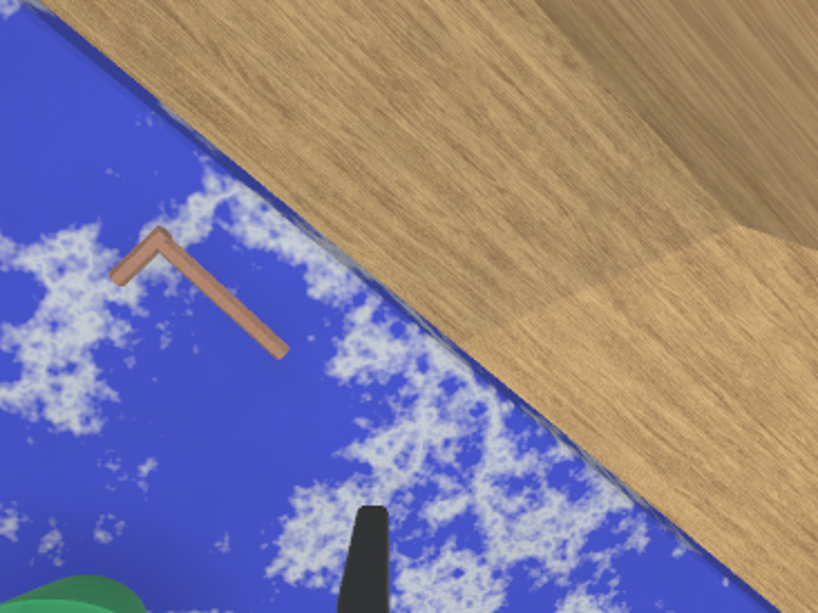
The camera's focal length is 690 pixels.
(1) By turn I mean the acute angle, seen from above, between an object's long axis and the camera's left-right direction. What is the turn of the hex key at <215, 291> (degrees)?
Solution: roughly 48 degrees
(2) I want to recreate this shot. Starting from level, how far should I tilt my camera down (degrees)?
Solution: roughly 72 degrees
